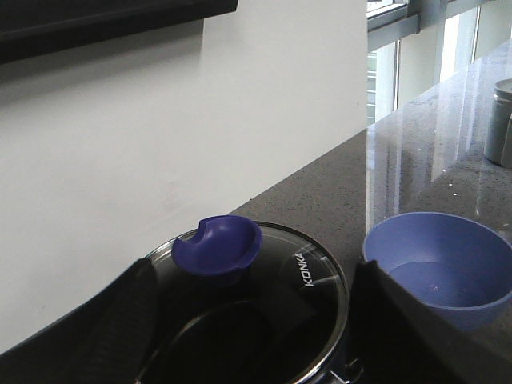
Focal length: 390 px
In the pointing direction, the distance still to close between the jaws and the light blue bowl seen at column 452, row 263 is 29 cm.
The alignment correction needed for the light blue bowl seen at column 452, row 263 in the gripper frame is 23 cm right and 18 cm down.
